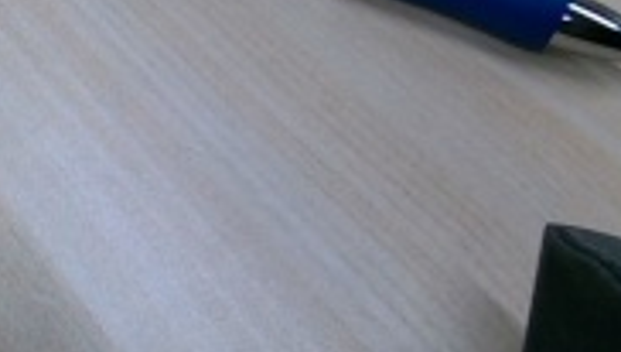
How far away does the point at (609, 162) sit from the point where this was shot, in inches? That's 5.2 in.
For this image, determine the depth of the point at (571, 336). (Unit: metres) It's roughly 0.085 m from the lens.
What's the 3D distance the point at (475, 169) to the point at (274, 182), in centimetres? approx 3.3 cm
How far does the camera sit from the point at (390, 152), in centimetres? The point at (390, 152) sits about 12.7 cm away.
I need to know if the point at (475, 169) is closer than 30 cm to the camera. yes
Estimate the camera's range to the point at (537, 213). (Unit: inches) 4.9 in.
